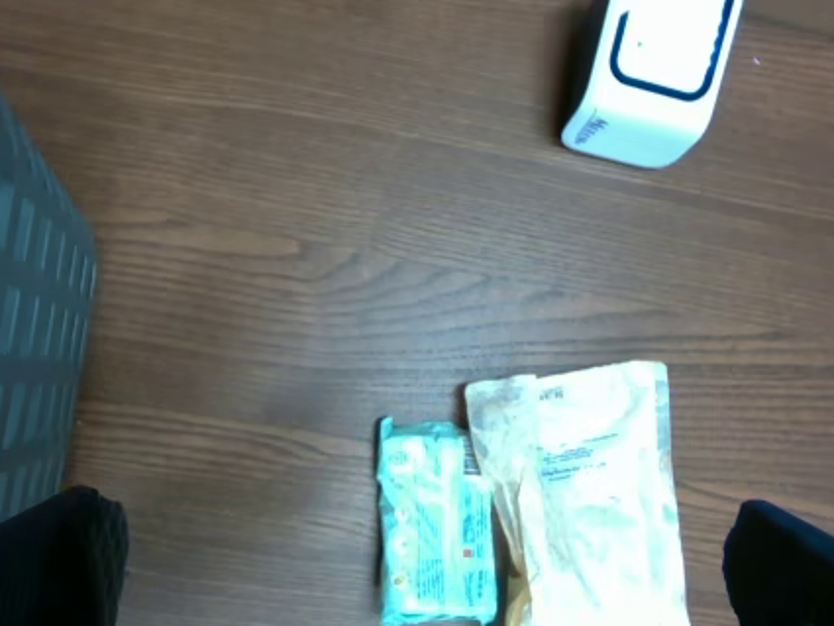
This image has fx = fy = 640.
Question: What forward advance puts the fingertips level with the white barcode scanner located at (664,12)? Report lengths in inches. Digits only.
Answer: 15.1

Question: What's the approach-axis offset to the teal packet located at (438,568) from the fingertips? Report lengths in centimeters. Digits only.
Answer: 20.7

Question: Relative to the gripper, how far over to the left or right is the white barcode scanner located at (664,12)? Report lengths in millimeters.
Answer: right by 159

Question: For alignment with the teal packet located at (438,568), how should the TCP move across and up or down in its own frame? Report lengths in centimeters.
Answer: right by 1.1, then down by 24.5

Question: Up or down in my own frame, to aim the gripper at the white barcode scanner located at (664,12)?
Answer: up

